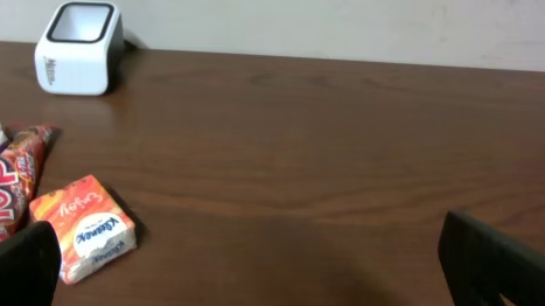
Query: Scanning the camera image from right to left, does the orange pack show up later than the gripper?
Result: yes
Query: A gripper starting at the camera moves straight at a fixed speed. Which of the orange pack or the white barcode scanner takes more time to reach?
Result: the white barcode scanner
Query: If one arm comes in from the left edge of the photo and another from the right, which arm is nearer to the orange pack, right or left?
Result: left
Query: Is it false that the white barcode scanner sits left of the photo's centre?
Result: no
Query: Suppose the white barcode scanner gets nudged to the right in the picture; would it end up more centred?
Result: yes
